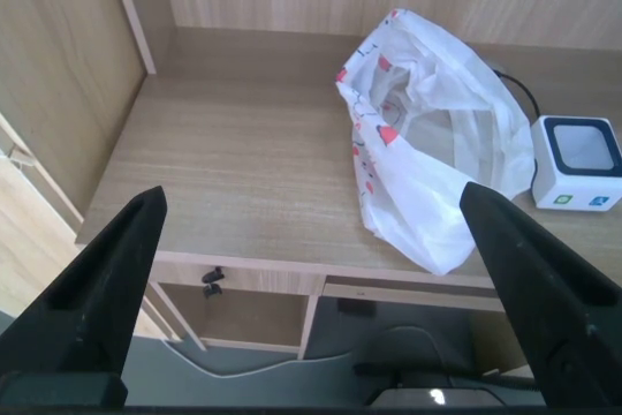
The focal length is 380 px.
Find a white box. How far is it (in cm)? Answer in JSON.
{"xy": [582, 180], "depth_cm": 43.9}
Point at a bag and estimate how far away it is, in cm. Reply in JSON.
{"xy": [441, 126], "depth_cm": 54.3}
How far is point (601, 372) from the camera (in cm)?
7.2
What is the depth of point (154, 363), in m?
1.007
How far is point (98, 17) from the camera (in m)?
0.473
